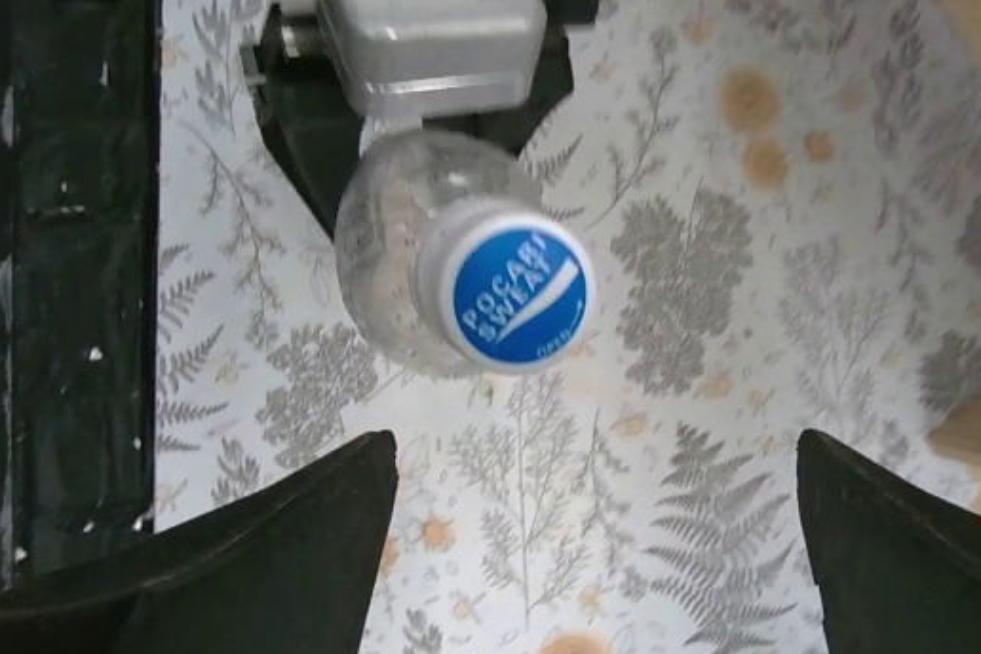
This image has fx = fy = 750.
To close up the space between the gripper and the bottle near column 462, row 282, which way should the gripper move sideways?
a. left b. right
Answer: a
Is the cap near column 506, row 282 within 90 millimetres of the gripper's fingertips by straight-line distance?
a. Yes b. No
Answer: a
